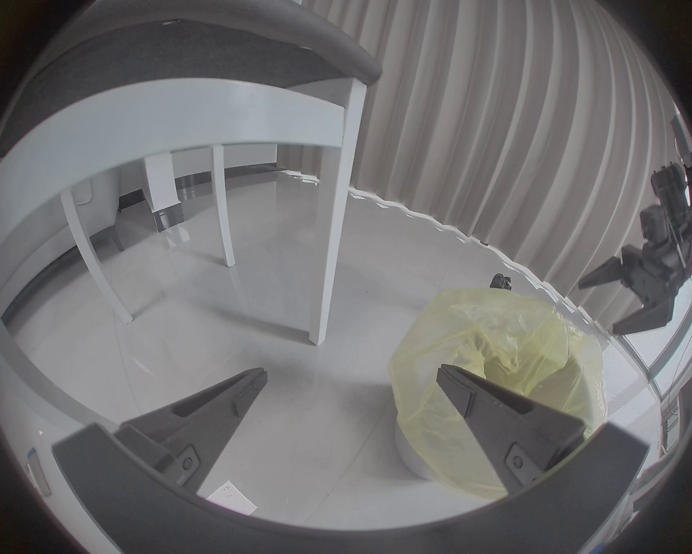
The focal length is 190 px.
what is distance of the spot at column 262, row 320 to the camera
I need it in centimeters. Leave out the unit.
41.0

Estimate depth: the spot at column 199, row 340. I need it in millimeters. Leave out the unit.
331

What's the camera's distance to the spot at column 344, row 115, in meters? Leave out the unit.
0.147

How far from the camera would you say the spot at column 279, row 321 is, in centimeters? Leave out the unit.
41.7

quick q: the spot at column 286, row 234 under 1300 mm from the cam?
Yep

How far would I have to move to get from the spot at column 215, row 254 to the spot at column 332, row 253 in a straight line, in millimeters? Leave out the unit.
527

